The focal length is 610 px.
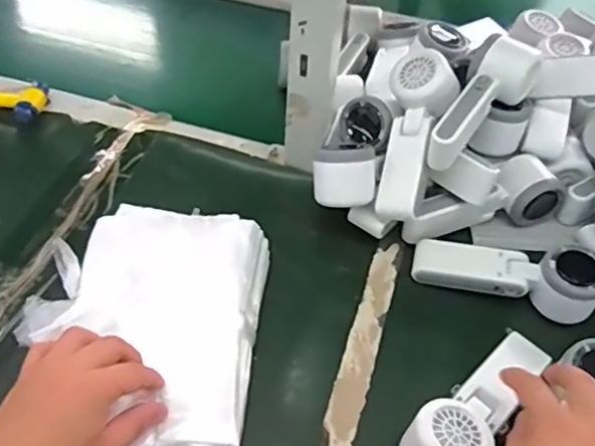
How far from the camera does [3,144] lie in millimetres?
681

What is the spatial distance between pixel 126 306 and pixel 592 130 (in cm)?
48.5

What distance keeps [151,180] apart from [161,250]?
131 mm

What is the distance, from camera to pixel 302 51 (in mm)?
552

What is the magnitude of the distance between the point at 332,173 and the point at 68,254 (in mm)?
244

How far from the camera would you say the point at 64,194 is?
0.636 metres

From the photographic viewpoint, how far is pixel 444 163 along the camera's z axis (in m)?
0.560

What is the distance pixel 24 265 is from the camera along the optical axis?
57.5 cm

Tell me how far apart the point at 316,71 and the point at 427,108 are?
0.111m

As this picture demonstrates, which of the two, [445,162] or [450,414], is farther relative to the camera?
[445,162]

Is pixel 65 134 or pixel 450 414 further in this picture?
pixel 65 134

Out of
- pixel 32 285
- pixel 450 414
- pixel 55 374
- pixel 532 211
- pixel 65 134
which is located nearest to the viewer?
pixel 55 374

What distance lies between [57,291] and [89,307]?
0.263 ft

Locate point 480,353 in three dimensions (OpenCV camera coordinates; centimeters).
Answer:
(15.7, 11.2, 52.3)

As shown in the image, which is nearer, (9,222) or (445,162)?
(445,162)

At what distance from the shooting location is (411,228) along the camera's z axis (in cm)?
59.7

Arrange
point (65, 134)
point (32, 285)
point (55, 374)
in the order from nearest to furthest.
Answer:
point (55, 374)
point (32, 285)
point (65, 134)

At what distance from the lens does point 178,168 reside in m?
0.650

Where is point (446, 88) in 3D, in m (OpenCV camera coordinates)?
(0.139, -0.125, 0.568)

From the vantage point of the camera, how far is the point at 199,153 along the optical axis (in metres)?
0.659

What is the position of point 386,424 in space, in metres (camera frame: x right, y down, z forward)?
(0.072, 0.163, 0.493)

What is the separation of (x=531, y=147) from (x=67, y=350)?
1.590ft

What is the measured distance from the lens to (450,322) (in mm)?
548
